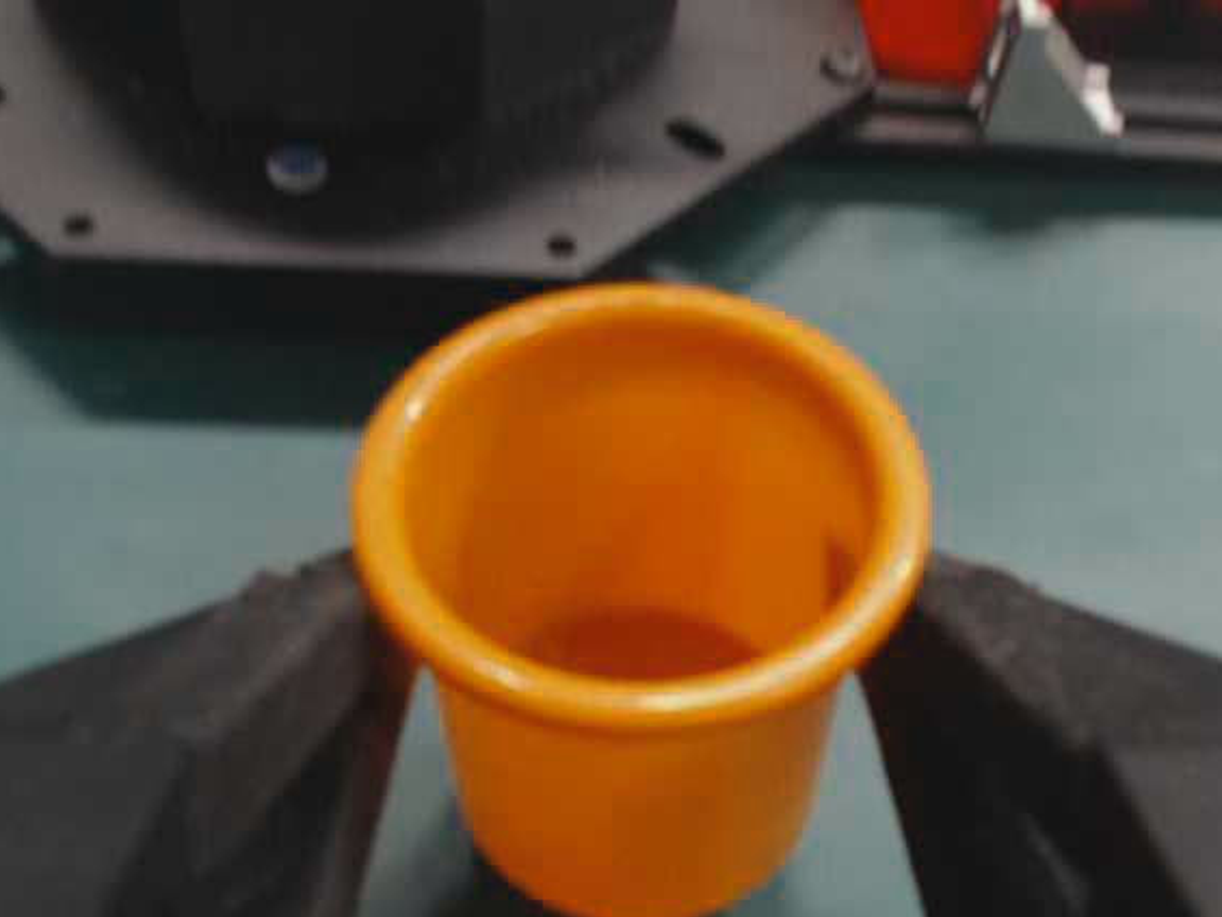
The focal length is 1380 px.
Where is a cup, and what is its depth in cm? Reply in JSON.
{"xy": [643, 502], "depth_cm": 16.3}
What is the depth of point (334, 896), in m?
0.134
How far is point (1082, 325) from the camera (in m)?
0.257
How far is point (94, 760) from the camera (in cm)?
9.3
